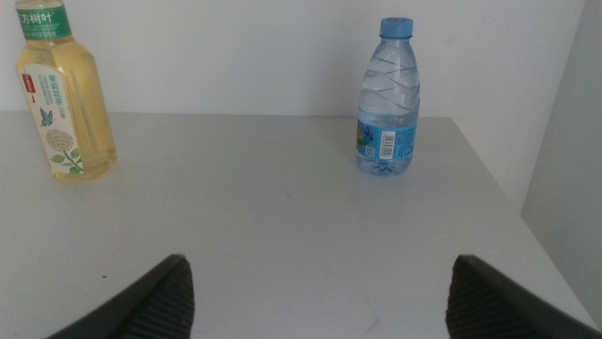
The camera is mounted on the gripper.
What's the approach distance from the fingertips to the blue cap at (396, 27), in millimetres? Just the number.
337

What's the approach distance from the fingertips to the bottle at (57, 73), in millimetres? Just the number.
317

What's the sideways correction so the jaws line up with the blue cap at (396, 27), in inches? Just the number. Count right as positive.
+3.4

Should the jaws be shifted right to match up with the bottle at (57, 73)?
No

